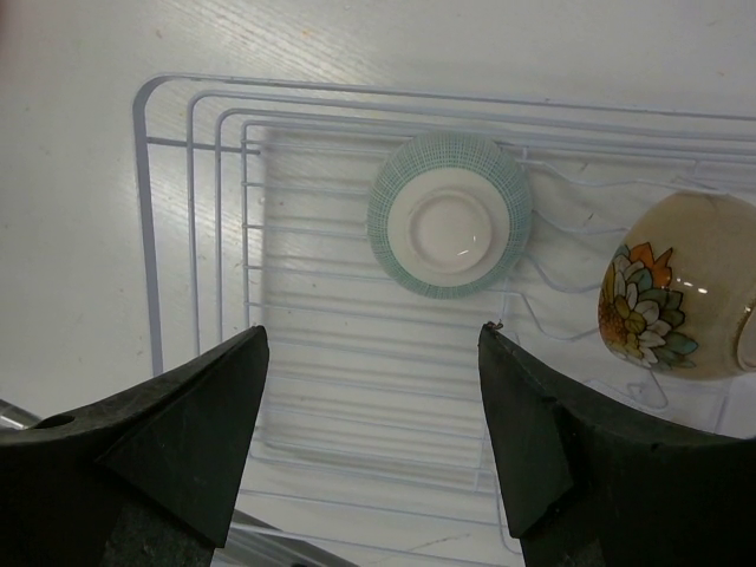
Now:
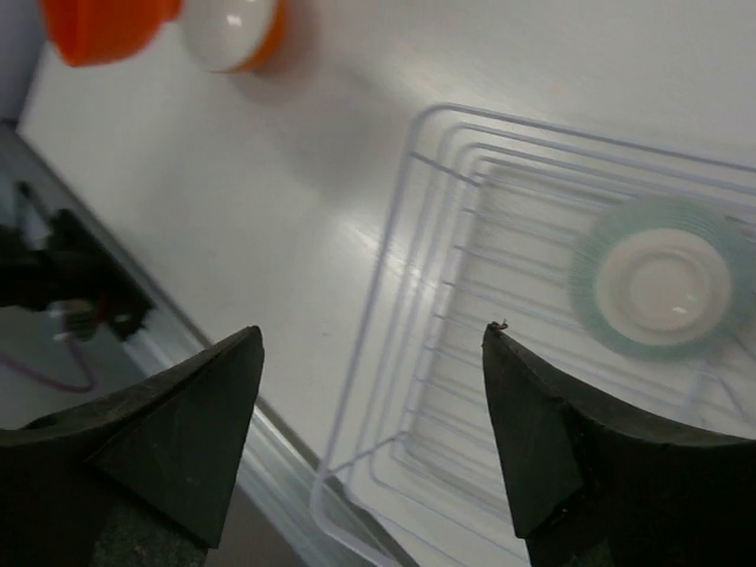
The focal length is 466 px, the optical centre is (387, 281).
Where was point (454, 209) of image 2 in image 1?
[237, 185]
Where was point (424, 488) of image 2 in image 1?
[294, 474]
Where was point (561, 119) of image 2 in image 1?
[322, 65]
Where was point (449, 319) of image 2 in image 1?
[266, 304]
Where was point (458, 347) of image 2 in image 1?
[284, 328]
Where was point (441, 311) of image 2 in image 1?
[253, 298]
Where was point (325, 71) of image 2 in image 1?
[25, 41]
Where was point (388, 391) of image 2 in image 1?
hidden
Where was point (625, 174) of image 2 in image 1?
[399, 113]
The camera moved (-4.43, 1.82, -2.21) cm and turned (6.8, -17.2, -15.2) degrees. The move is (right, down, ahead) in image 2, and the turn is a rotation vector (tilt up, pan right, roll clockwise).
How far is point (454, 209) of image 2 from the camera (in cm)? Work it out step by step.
Match in image 1: (237, 185)
Lens distortion: small
Corrected for the turn = (237, 185) rotated by (-6.8, 17.2, 15.2) degrees = (403, 228)
Parallax in x = 403 - 454 = -51 px
Pixels from centre = 403 - 387 = 16 px
Depth = (focal length * move right - pixels from centre * move ahead) / parallax = (466 * (-4.43) - 16 * (-2.21)) / (-51) = (-2064.38 - (-35.36)) / (-51) = -2029.02 / (-51) = 39.8 cm
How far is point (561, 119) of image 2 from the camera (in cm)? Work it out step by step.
Match in image 1: (322, 65)
Lens distortion: small
Corrected for the turn = (322, 65) rotated by (-6.8, 17.2, 15.2) degrees = (512, 134)
Parallax in x = 512 - 561 = -49 px
Pixels from centre = 512 - 387 = 125 px
Depth = (focal length * move right - pixels from centre * move ahead) / parallax = (466 * (-4.43) - 125 * (-2.21)) / (-49) = (-2064.38 - (-276.25)) / (-49) = -1788.13 / (-49) = 36.5 cm
